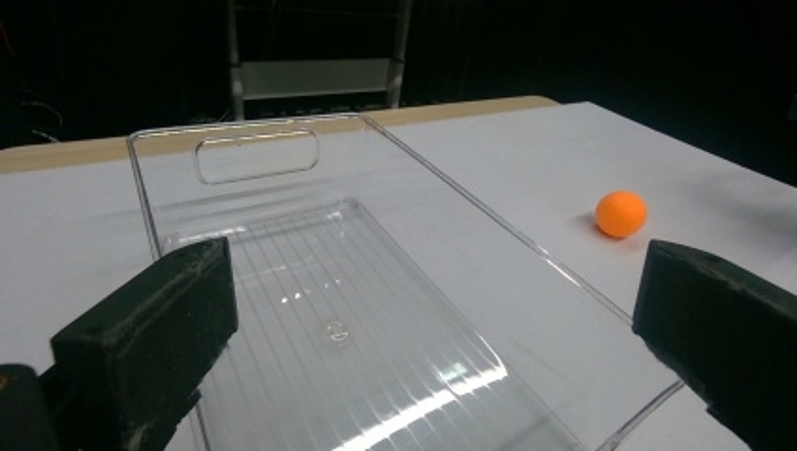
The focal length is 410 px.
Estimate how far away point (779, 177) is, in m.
0.584
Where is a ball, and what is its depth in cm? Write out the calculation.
Pixel: (621, 215)
Endpoints: (609, 237), (631, 191)
Apparent span = √((631 − 609)² + (237 − 191)²) = 51 px
Actual span ≈ 4.3 cm
Distance from the camera = focal length × actual span / apparent span = 410 × 4.3 / 51 = 34.6 cm
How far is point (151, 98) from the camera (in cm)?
125.6
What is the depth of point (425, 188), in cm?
38.0
